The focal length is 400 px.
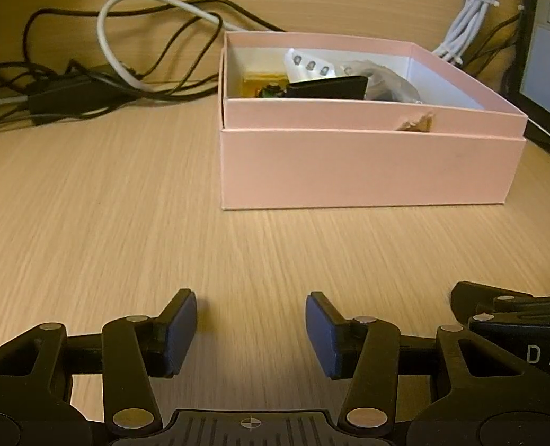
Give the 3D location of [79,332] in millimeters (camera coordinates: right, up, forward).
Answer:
(-85, -49, 156)

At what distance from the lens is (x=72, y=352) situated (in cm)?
8.8

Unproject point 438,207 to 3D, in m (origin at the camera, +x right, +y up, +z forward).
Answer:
(0.107, 0.009, 0.246)

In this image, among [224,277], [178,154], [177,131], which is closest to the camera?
[224,277]

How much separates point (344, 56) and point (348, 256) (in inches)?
8.91

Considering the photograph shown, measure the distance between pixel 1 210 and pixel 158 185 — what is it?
4.32 inches

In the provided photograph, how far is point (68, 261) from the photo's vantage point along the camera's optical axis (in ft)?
0.622

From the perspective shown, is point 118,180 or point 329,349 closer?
point 329,349

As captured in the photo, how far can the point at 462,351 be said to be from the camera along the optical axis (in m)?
0.089

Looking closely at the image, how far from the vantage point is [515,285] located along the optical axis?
0.193 m

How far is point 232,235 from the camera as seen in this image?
0.216 metres

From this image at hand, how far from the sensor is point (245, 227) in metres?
0.221

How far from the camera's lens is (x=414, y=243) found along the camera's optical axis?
21.8 centimetres

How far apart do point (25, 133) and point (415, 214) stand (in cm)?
33.2

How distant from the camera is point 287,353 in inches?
6.24

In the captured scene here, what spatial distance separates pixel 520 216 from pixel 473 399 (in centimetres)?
23.2

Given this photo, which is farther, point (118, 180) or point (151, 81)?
point (151, 81)

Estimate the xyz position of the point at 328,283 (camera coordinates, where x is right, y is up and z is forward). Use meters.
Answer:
(0.026, -0.029, 0.191)

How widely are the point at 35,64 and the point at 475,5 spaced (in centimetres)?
48.5

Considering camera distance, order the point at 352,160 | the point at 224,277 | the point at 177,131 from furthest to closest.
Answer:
the point at 177,131, the point at 352,160, the point at 224,277

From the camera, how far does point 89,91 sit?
0.331 metres

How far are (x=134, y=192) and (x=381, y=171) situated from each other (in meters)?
0.152
